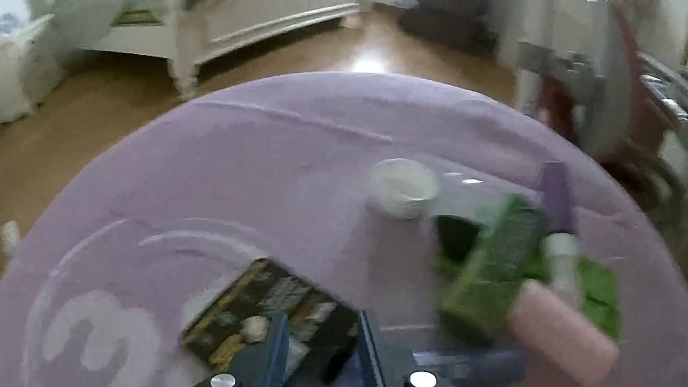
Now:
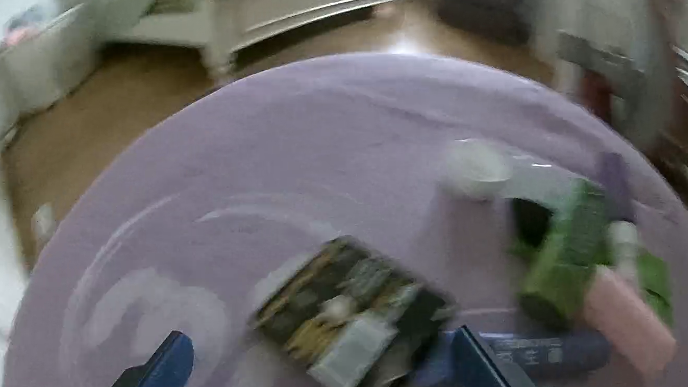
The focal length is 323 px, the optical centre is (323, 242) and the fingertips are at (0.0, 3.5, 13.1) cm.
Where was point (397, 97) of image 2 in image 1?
[335, 118]
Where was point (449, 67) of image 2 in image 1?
[392, 84]
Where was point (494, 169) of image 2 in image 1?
[422, 188]
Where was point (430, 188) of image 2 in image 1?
[358, 208]
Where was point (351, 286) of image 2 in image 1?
[271, 304]
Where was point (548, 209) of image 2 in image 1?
[474, 226]
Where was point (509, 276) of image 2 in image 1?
[432, 293]
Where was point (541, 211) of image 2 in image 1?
[466, 228]
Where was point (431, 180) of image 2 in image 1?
[360, 201]
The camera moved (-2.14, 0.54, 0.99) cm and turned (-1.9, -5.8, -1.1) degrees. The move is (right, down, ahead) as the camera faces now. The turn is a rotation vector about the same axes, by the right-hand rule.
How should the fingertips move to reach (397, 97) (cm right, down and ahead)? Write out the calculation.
In image 1: (335, 118)
Lens distortion: too large to triangulate
Depth by eye ~ 22.5 cm
Right of the camera ~ 5.7 cm
Down from the camera ~ -11.1 cm
Offset = (right, down, depth) - fingertips = (5.7, -11.1, 22.5) - (0.0, 3.5, 13.1) = (5.7, -14.6, 9.4) cm
Between the fingers? no
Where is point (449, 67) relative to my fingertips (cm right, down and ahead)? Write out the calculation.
In image 1: (392, 84)
Lens distortion: too large to triangulate
Depth by eye ~ 25.5 cm
Right of the camera ~ 11.9 cm
Down from the camera ~ -16.5 cm
Offset = (right, down, depth) - fingertips = (11.9, -16.5, 25.5) - (0.0, 3.5, 13.1) = (11.9, -20.0, 12.4) cm
Between the fingers? no
